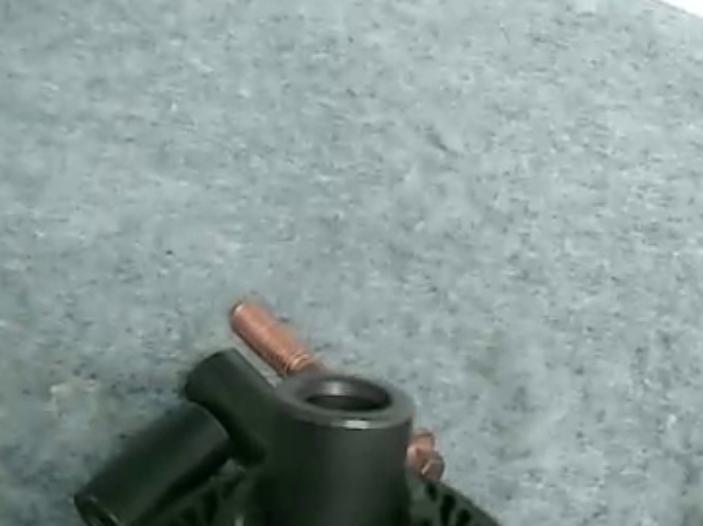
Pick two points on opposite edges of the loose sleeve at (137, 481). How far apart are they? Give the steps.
Physical size ~ 3.7 cm
Endpoints: (84, 521), (219, 421)
Size in the image = sqrt((219 - 84)**2 + (521 - 421)**2) = 168 px
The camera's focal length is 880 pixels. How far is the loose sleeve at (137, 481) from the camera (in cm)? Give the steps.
Depth = focal length * physical size / size in the image = 880 * 3.7 / 168 = 19.4 cm
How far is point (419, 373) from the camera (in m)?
0.244
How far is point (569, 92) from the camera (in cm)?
35.1
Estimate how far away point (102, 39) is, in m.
0.328
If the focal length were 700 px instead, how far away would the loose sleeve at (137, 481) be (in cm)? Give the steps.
Depth = focal length * physical size / size in the image = 700 * 3.7 / 168 = 15.4 cm
